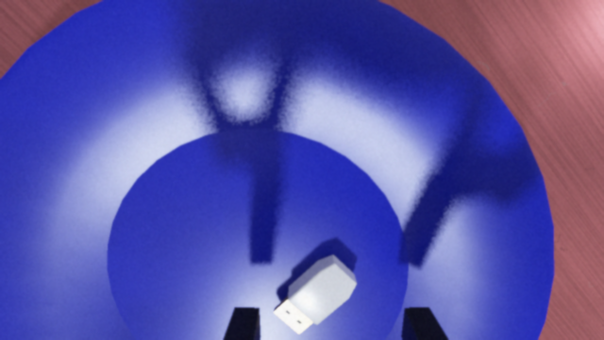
Between the surface at (x=448, y=291) and the surface at (x=452, y=60), what's closest to the camera?
The surface at (x=452, y=60)

Which would the camera see as farther away: the surface at (x=485, y=125) or the surface at (x=93, y=297)?
The surface at (x=93, y=297)

The surface at (x=557, y=315) and the surface at (x=1, y=133): which of them is farther from the lens?
The surface at (x=557, y=315)

Tell me how far into the scene the plug near (x=316, y=294) sits, measured from the camera.
Around 11.9 cm

Depth of the plate near (x=261, y=176) from the viewer?
Around 11.8 cm

